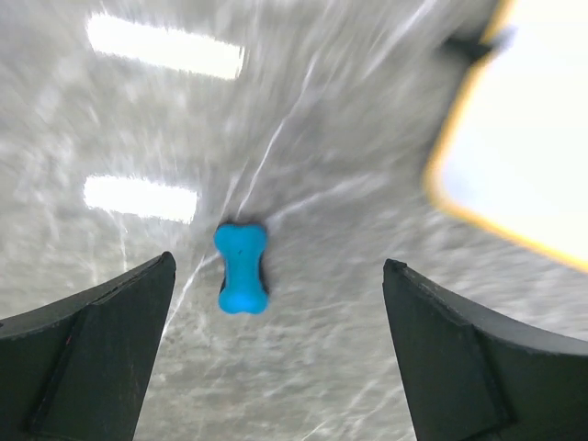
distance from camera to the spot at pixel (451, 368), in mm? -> 85 mm.
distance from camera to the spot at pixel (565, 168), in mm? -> 294 mm.
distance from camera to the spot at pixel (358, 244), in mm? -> 296 mm.
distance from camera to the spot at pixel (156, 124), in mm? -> 243 mm.
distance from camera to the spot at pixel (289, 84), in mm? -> 246 mm.
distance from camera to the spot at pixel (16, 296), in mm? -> 271 mm.
